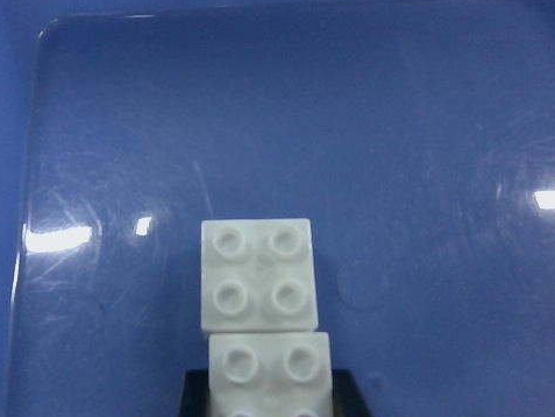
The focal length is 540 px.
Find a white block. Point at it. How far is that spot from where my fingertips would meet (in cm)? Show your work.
Where the fingertips would meet: pixel (267, 404), depth ≈ 16.0 cm
White block: pixel (270, 379), depth ≈ 13.7 cm
Ahead = object depth − fingertip depth = 13.7 − 16.0 = -2.3 cm
Right of the fingertips ≈ -0.1 cm
Down from the fingertips ≈ -1.5 cm
Total distance = √(ahead² + right² + down²) = √((-2.3)² + (-0.1)² + (-1.5)²) = 2.7 cm
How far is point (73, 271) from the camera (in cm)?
17.3
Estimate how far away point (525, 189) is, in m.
0.183
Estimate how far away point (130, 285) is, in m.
0.171
